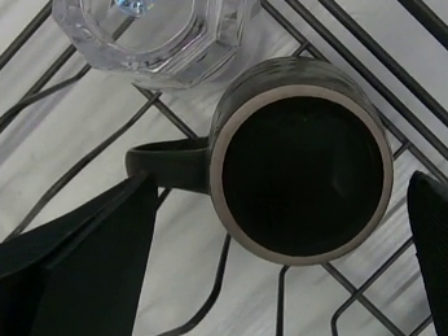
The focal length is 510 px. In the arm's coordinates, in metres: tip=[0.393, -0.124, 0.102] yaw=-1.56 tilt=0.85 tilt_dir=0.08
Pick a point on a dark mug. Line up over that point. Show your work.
Dark mug: at (299, 173)
Spot straight below the gripper: (278, 177)
Offset right in the image: about 0.006 m
Offset up in the image: about 0.003 m
Image right, in the arm's axes = (cos(yaw), sin(yaw)) = (cos(-1.56), sin(-1.56)) = (0.011, -1.000)
Image up, in the arm's axes = (-sin(yaw), cos(yaw)) = (1.000, 0.011)
Move = offset right * image right + offset up * image up = 0.006 * (0.011, -1.000) + 0.003 * (1.000, 0.011) = (0.003, -0.006) m
Goal = tip + move = (0.393, -0.124) + (0.003, -0.006) = (0.396, -0.130) m
Length of the move = sqrt(0.003^2 + (-0.006)^2) = 0.007 m
Already lined up (within 0.02 m)? 0.007 < 0.02, so yes
